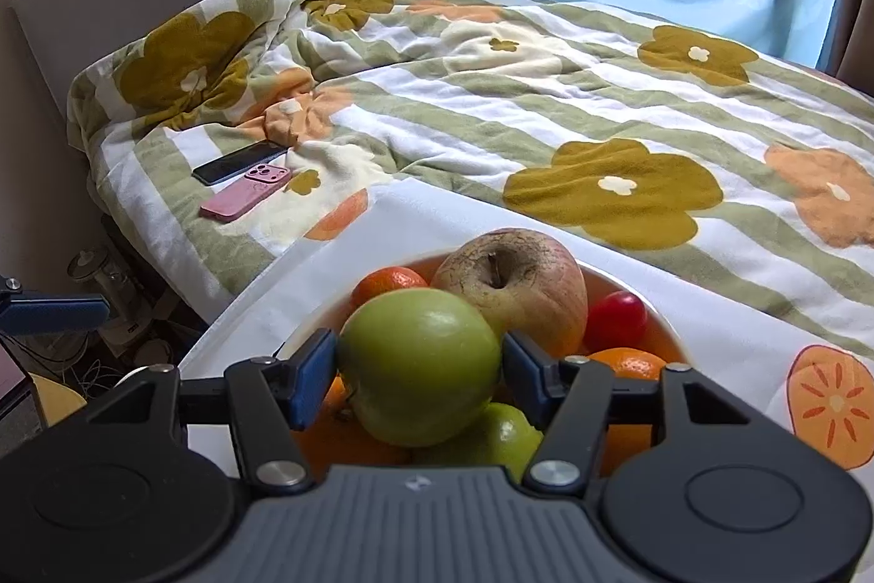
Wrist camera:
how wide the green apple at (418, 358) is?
About 4.5 centimetres

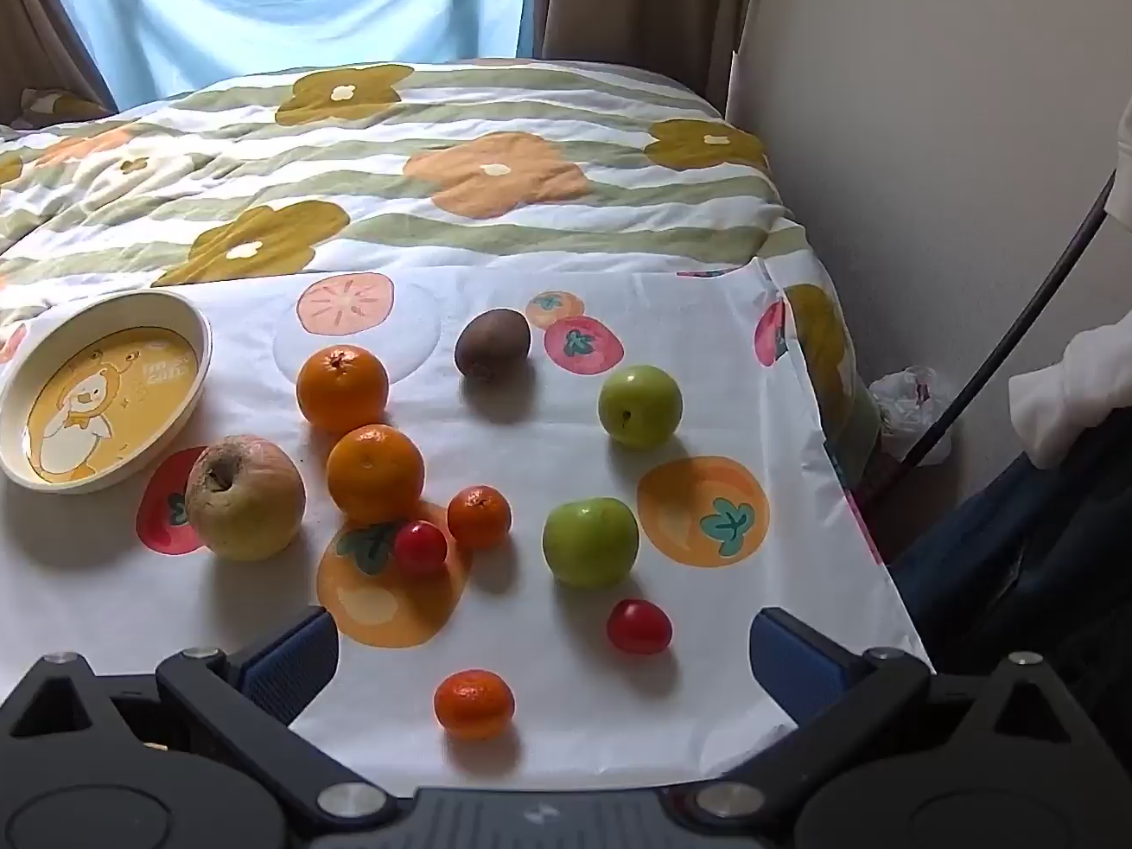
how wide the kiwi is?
About 5.9 centimetres

